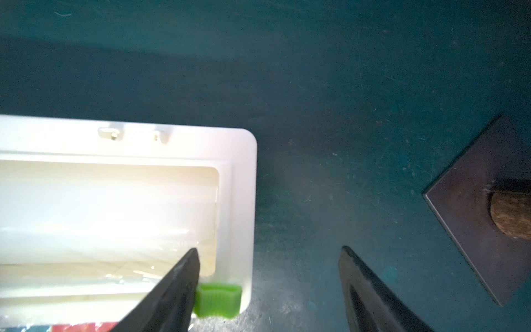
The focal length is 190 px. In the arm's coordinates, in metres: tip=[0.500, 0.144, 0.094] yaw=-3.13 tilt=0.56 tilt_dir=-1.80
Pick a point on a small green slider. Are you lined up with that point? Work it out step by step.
Small green slider: pixel (218, 298)
Spot straight below the gripper: (252, 224)
Gap right in the image ≈ -0.023 m
Gap up in the image ≈ -0.010 m
Image right, in the arm's axes = (cos(yaw), sin(yaw)) = (cos(-3.13), sin(-3.13)) = (-1.000, -0.012)
Image up, in the arm's axes = (-sin(yaw), cos(yaw)) = (0.012, -1.000)
Move = gap right × image right + gap up × image up = -0.023 × (-1.000, -0.012) + (-0.010) × (0.012, -1.000) = (0.023, 0.010) m
Goal = tip + move = (0.500, 0.144) + (0.023, 0.010) = (0.523, 0.154) m
Distance to move = √(0.023² + 0.010²) = 0.025 m
Lined up (within 0.02 m)? 0.025 ≥ 0.02, so no
